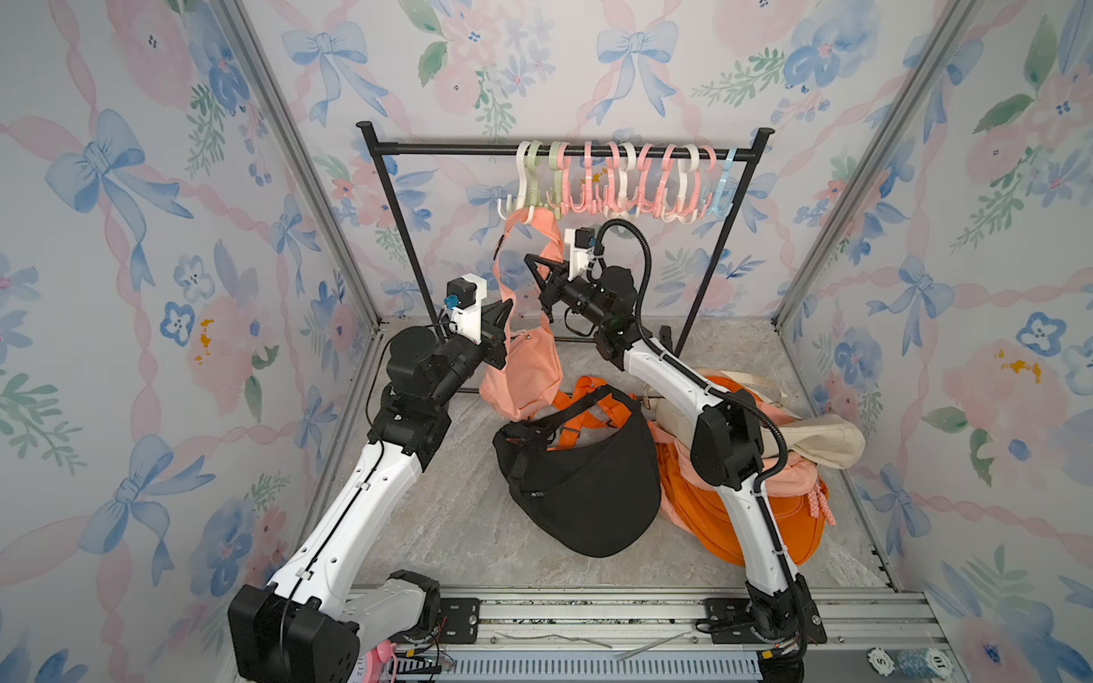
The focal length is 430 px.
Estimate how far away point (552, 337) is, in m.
0.929
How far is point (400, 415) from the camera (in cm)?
53.9
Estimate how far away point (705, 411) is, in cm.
59.9
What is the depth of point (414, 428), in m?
0.528
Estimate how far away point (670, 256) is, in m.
1.119
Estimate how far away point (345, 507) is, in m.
0.452
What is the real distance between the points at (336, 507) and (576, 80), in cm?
83.2
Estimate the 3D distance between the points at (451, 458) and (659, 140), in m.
0.821
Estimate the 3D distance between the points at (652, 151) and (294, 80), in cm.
68.4
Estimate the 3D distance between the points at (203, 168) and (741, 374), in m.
1.151
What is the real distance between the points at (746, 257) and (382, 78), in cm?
92.3
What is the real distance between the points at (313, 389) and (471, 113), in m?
0.687
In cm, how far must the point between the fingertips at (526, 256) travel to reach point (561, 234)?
9.4
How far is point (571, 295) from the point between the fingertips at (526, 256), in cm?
12.4
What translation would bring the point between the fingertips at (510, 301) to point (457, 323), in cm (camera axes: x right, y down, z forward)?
-6.1, 4.5, -10.4
